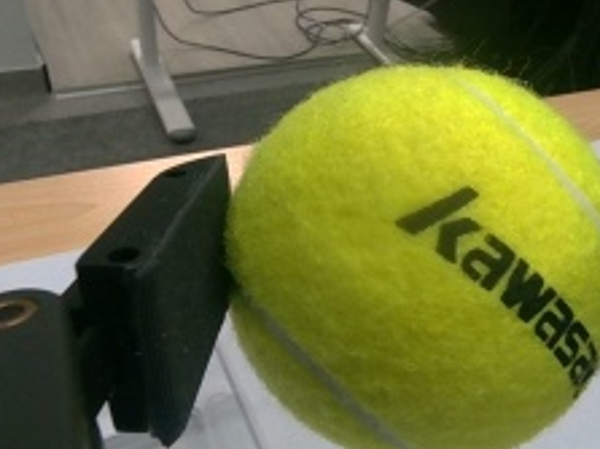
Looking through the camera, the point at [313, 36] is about 2214 millimetres away.
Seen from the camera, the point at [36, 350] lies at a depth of 69 millimetres.
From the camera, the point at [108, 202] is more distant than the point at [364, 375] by 347 millimetres.
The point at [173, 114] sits 1650 millimetres from the camera.
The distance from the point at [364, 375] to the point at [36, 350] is 37 millimetres.
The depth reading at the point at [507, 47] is 1885 millimetres.
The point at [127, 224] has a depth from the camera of 84 millimetres.
